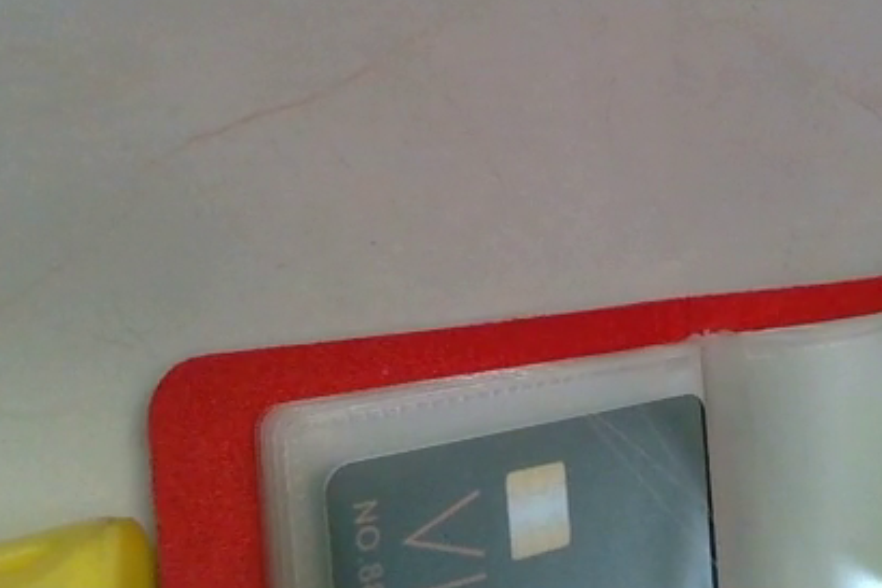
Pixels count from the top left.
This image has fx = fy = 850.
Question: Given the gripper's current pointing direction, how far ahead of the fingertips is the grey VIP card at (x=520, y=586)?
Answer: About 1cm.

Question: From the camera's perspective on the wrist, up or down to point at the grey VIP card at (x=520, y=586)?
Answer: Down.

